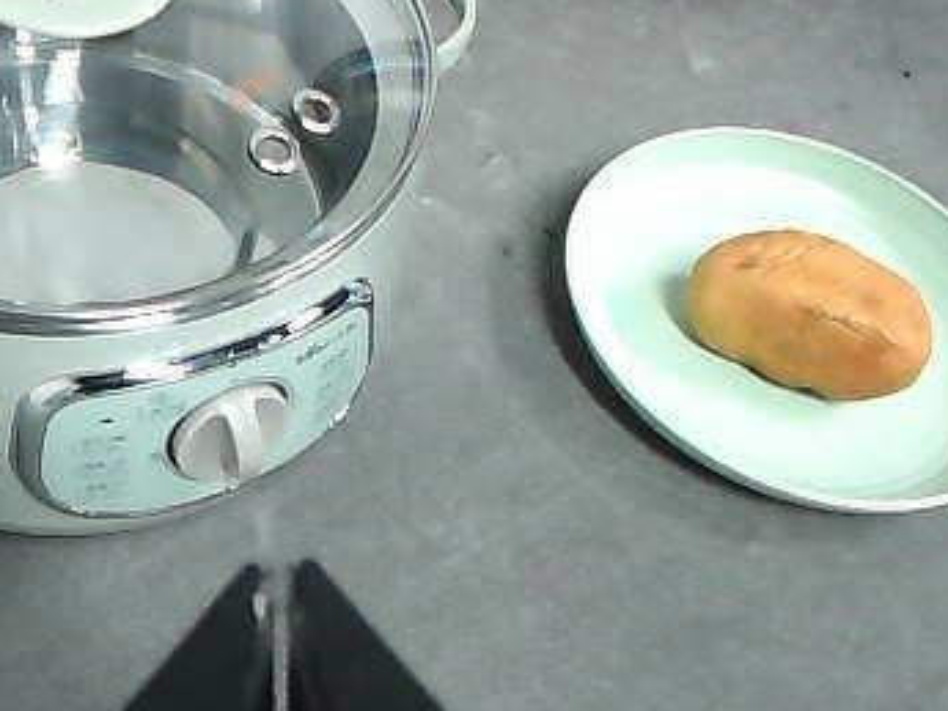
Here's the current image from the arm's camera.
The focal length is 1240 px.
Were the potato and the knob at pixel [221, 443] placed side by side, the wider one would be the potato.
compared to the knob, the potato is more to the right in this shot.
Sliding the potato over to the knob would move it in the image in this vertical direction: down.
